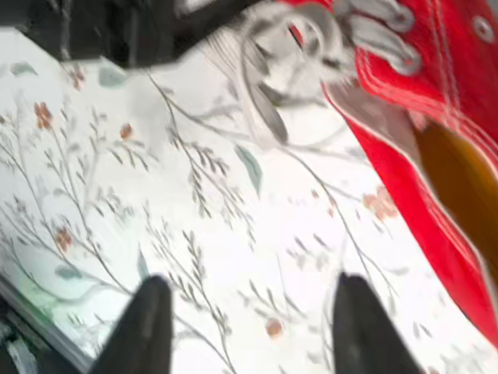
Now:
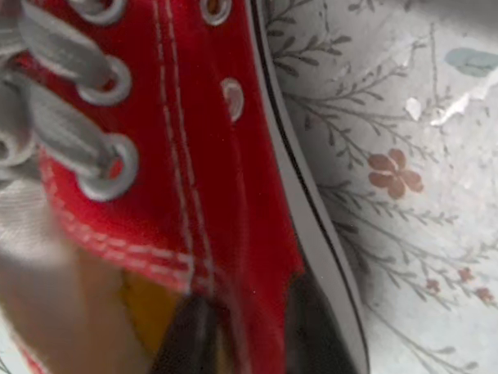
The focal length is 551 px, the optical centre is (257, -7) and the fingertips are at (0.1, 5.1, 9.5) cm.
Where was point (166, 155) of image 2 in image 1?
[435, 56]
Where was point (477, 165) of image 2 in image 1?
out of view
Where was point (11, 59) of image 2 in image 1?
[345, 14]
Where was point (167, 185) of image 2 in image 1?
[436, 72]
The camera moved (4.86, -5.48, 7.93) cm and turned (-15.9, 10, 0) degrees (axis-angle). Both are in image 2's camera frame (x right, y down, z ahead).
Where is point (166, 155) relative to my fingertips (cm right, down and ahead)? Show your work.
In image 1: (435, 56)
Lens distortion: small
Without the rotation = (435, 56) rotated by (15.9, -10, 0) degrees = (334, -98)
Shift in y = -98 - 155 = -253 px
Pixels from centre = -98 - (-7) = -91 px
Depth = (focal length * move down - pixels from centre * move ahead) / shift = (551 * (-5.48) - (-91) * 7.93) / (-253) = (-3019.48 - (-721.63)) / (-253) = -2297.85 / (-253) = 9.1 cm
Right of the camera ~ -1.5 cm
Down from the camera ~ 2.5 cm
From the fingertips = (right, down, depth) - fingertips = (-1.5, 2.5, 9.1) - (0.1, 5.1, 9.5) = (-1.6, -2.6, -0.4) cm
Between the fingers? no
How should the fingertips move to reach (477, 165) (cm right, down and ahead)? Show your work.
In image 1: out of view, so can't triangulate
Depth ~ 14.0 cm
Right of the camera ~ 5.6 cm
Down from the camera ~ 4.1 cm
From the fingertips = (right, down, depth) - fingertips = (5.6, 4.1, 14.0) - (0.1, 5.1, 9.5) = (5.5, -1.0, 4.5) cm
Between the fingers? no
